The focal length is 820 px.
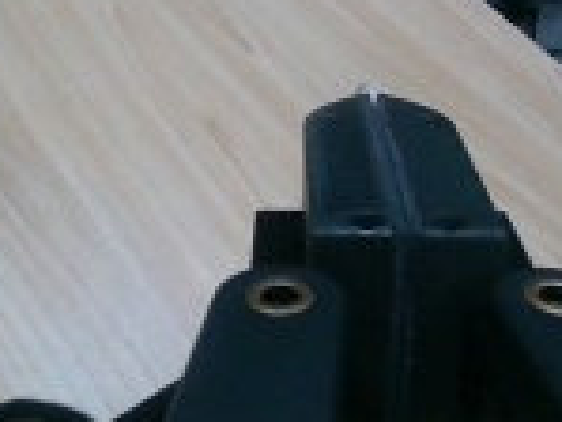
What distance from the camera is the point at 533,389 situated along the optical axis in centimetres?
6.6

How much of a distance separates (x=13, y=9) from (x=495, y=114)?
26.8cm

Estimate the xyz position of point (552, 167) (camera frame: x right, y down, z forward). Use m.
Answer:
(0.148, -0.024, 0.445)

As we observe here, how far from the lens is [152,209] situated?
349mm

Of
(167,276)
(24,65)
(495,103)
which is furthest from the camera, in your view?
(495,103)

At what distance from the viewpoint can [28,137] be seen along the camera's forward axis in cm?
35.6

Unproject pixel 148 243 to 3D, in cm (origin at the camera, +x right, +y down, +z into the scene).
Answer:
(-5.4, 1.2, 33.7)

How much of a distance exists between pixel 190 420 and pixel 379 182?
42 mm

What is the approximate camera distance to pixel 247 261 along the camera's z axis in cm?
34.5

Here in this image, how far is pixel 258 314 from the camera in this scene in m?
0.072

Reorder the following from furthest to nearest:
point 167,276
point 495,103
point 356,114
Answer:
point 495,103
point 167,276
point 356,114

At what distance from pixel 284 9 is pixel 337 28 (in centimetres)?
3.3

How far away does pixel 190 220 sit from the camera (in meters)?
0.351

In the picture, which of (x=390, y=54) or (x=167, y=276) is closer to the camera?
(x=167, y=276)

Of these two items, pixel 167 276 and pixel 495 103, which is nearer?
pixel 167 276

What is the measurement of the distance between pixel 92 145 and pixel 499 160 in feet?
0.698

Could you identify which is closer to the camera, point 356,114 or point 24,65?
point 356,114

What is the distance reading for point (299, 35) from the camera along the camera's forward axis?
46.2 cm

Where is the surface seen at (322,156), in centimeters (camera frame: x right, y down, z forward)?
(0.5, -0.7, 10.4)

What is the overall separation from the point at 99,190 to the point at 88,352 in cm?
7.8

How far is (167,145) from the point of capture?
377 mm

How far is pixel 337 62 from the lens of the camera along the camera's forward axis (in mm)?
454

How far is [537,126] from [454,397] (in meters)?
0.407
